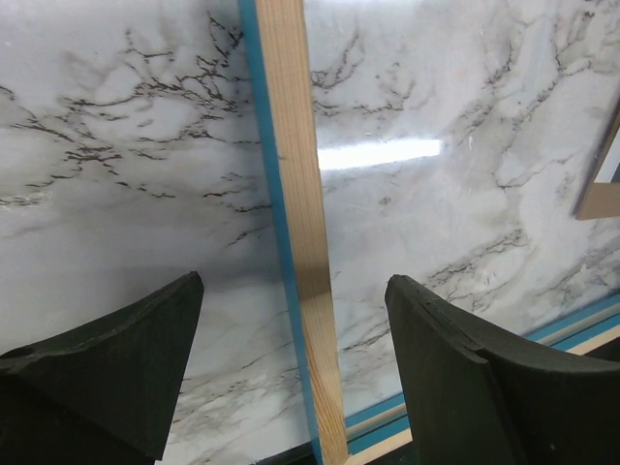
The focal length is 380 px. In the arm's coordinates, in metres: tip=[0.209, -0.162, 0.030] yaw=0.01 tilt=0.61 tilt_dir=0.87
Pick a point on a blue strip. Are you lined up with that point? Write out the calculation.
Blue strip: at (297, 338)
Spot straight below the gripper: (290, 277)
Gap right in the image ≈ 0.005 m
Gap up in the image ≈ -0.039 m
Image right, in the arm's axes = (cos(yaw), sin(yaw)) = (cos(0.01), sin(0.01)) = (1.000, 0.010)
Image up, in the arm's axes = (-sin(yaw), cos(yaw)) = (-0.010, 1.000)
Move = gap right × image right + gap up × image up = 0.005 × (1.000, 0.010) + (-0.039) × (-0.010, 1.000) = (0.005, -0.039) m
New position = tip + move = (0.209, -0.162) + (0.005, -0.039) = (0.214, -0.201) m
Length of the move = √(0.005² + (-0.039)²) = 0.039 m
Lined up (within 0.02 m)? 0.039 ≥ 0.02, so no
